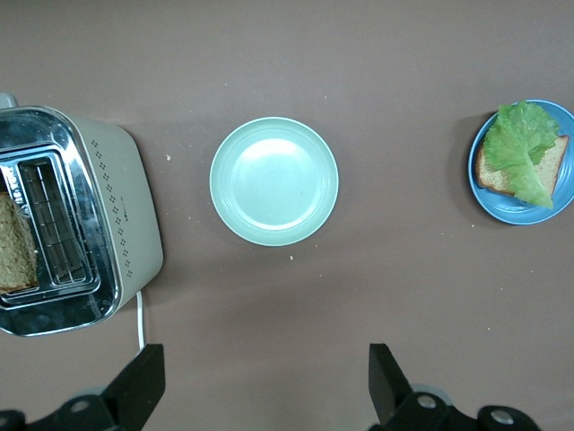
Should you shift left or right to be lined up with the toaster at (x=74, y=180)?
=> left
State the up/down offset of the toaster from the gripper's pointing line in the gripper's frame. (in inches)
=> 3.4 in up
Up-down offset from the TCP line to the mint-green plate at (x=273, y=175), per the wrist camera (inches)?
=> 3.8 in up
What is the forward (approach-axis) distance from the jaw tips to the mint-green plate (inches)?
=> roughly 15.7 in
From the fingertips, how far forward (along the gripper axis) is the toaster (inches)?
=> roughly 8.3 in
